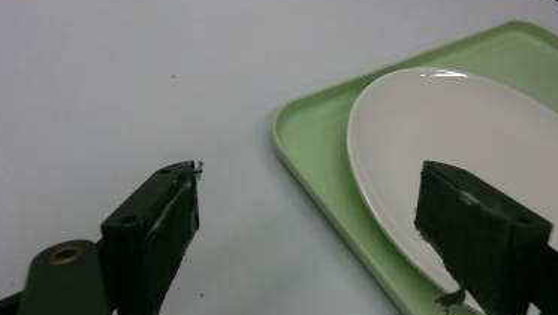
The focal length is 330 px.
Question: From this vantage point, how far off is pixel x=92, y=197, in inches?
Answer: 7

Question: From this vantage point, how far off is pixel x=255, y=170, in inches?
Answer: 8

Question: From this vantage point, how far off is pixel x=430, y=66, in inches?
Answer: 12

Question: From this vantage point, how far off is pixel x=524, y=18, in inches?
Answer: 18

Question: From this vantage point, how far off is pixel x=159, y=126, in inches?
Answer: 8

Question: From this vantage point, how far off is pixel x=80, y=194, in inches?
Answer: 7

